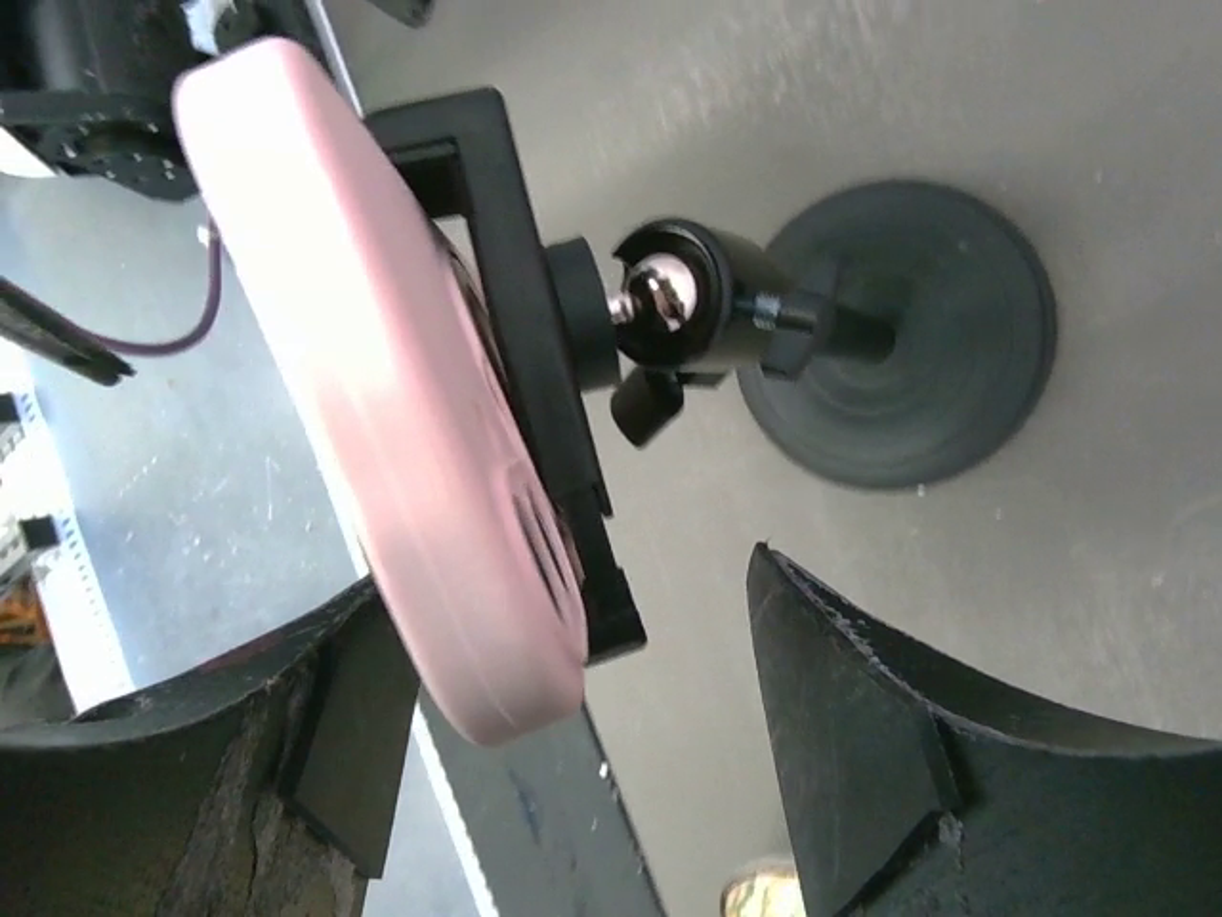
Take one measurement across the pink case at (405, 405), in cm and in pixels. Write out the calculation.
True size ~ 6.9 cm
Edges: (245, 47), (547, 722)
Apparent size = sqrt((547 - 245)**2 + (722 - 47)**2) = 739 px
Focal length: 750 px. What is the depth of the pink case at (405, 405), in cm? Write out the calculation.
Distance = focal length * true size / apparent size = 750 * 6.9 / 739 = 7.0 cm
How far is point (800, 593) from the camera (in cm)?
11.6
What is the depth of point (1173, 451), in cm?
23.7
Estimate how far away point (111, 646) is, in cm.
64.1
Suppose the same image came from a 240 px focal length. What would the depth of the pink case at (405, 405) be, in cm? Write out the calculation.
Distance = focal length * true size / apparent size = 240 * 6.9 / 739 = 2.2 cm
